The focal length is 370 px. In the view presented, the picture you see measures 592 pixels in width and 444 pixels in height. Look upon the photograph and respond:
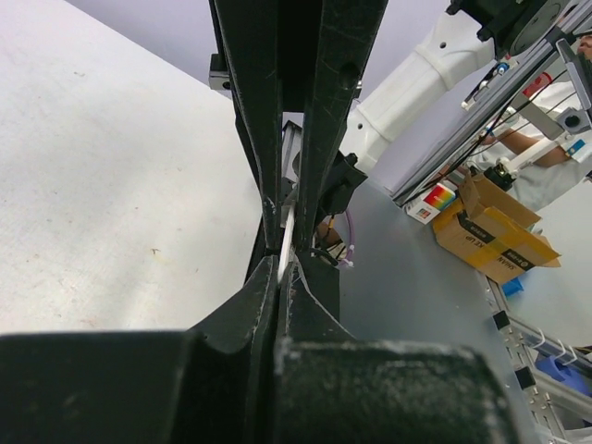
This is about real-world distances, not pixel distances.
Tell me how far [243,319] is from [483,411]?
0.063 meters

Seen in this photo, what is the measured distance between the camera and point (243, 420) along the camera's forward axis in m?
0.063

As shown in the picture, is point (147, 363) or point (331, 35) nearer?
point (147, 363)

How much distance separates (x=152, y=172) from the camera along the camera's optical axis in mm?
467

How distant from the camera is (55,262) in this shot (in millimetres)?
327

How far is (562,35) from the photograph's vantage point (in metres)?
0.568

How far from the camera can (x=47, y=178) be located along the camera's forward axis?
1.240ft

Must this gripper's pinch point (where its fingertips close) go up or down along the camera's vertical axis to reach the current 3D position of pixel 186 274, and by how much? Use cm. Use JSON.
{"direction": "down", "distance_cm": 3.5}

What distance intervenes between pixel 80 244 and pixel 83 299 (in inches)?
2.37

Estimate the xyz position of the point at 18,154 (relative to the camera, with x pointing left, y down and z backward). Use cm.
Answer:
(28.9, -7.5, -37.8)

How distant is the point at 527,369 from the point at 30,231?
75.5 centimetres

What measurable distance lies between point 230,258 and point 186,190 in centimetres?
11.4

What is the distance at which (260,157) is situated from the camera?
15.1 centimetres

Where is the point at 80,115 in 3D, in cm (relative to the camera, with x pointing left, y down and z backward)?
(27.5, -14.3, -46.4)

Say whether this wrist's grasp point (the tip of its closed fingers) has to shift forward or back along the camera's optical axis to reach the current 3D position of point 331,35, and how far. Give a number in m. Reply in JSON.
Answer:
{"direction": "back", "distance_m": 0.023}

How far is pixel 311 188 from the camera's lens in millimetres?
156

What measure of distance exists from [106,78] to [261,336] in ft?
1.958

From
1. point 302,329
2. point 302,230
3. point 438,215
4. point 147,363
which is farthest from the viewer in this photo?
point 438,215

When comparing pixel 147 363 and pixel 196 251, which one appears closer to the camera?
pixel 147 363

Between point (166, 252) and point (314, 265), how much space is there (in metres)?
0.208

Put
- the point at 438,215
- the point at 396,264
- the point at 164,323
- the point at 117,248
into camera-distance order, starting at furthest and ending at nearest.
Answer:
the point at 438,215, the point at 396,264, the point at 117,248, the point at 164,323

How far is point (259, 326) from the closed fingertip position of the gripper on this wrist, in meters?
0.068

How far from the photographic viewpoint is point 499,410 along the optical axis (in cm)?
2.9

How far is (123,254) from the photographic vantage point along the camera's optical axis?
1.210 feet

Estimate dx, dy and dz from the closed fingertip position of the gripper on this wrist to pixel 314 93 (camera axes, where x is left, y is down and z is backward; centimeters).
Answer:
(-1.3, -6.8, 1.1)

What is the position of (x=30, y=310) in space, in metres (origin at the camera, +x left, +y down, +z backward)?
(0.213, 0.068, -0.291)

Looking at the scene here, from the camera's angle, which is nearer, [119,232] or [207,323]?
[207,323]
